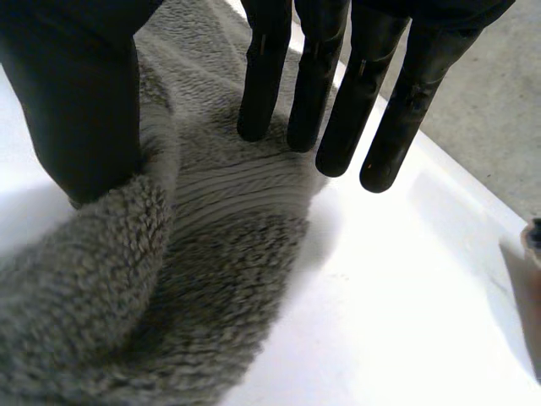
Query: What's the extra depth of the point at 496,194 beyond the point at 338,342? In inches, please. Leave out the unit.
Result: 17.8
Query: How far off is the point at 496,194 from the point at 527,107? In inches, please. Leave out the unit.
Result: 5.9
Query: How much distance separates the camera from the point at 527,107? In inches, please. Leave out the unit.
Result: 21.2
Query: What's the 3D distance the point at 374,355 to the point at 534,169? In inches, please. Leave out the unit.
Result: 23.1
